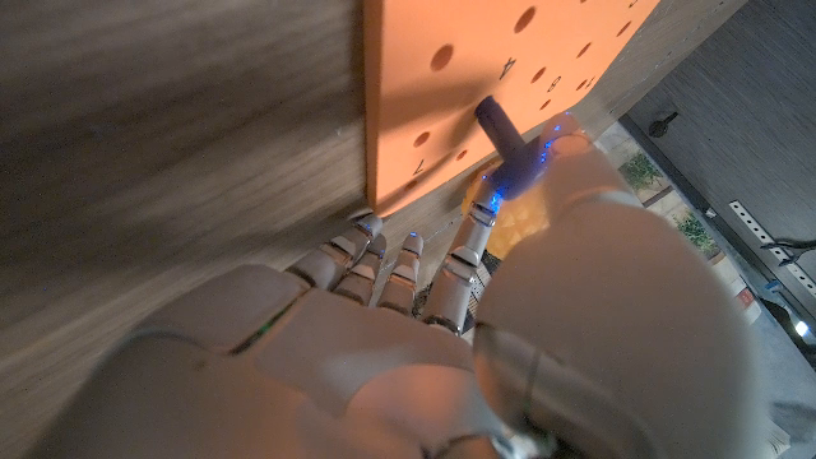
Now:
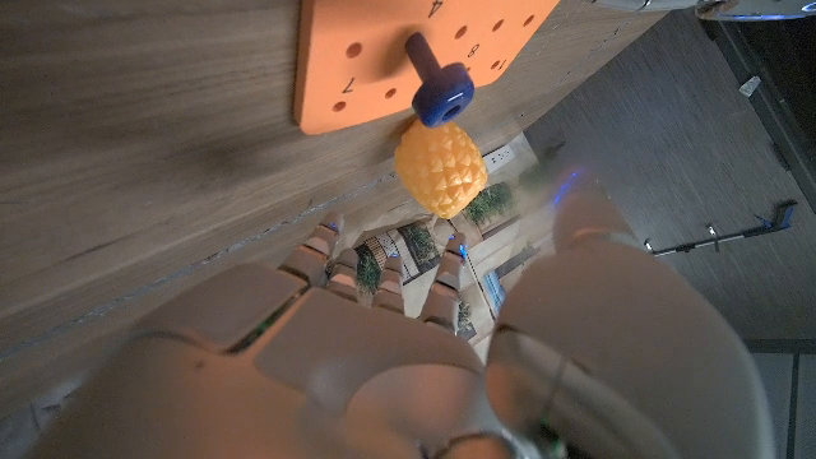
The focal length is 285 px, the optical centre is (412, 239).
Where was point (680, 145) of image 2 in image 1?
out of view
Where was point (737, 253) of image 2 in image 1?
out of view
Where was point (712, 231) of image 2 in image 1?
out of view
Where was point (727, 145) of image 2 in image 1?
out of view
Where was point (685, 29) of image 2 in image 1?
out of view
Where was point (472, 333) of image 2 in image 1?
hidden
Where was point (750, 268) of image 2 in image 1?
out of view
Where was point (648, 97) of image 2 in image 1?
out of view
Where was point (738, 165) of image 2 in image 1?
out of view
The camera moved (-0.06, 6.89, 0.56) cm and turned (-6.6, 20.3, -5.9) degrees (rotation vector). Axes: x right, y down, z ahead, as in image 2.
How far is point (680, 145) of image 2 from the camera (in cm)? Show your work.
In image 1: out of view, so can't triangulate
Estimated depth ≈ 147.4 cm
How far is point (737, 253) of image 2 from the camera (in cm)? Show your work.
In image 1: out of view, so can't triangulate
Estimated depth ≈ 147.9 cm
